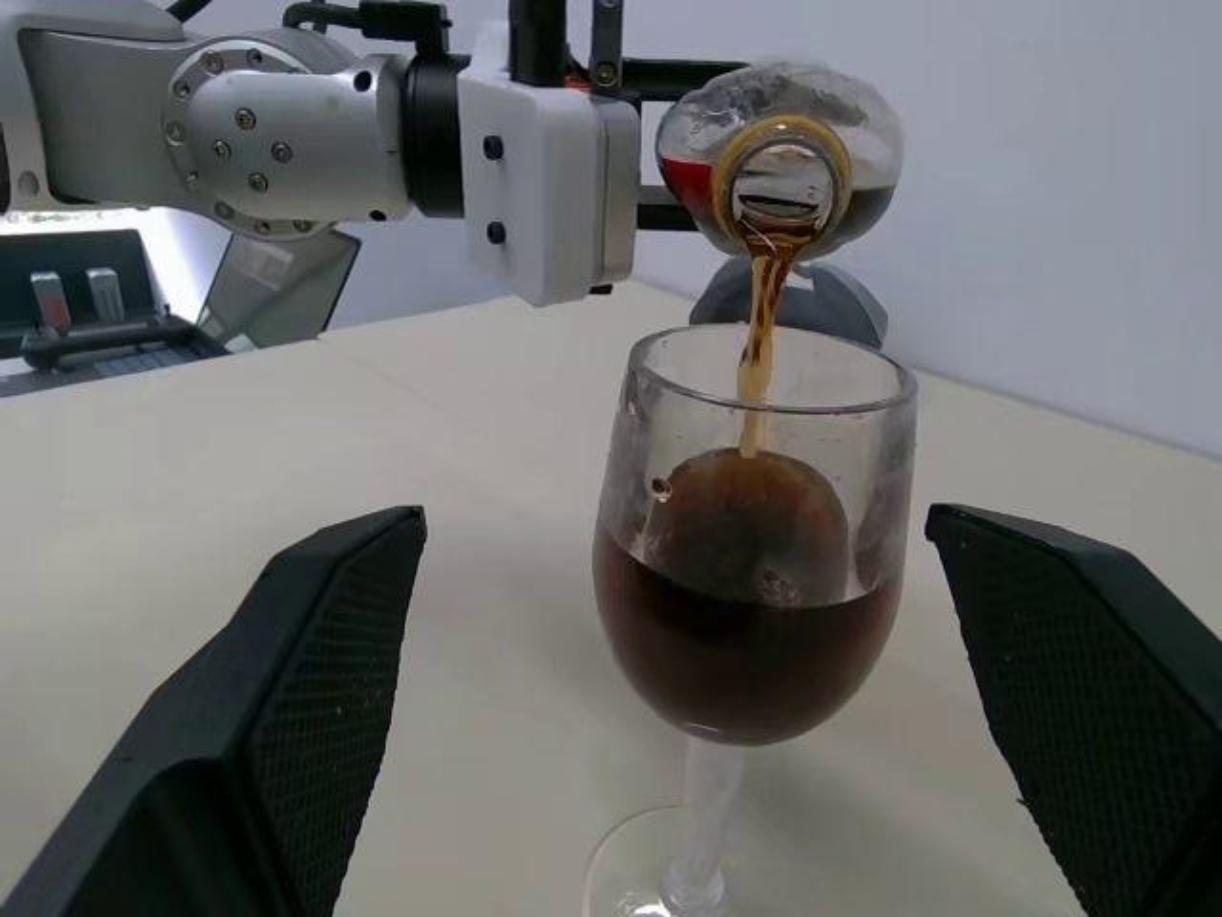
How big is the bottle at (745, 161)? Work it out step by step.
True span ≈ 5.7 cm
Opposite edges: (659, 161), (900, 161)
Span in pixels = 900 − 659 = 241 px
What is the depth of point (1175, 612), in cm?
6.8
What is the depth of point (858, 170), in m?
0.162
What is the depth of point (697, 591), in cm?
15.3
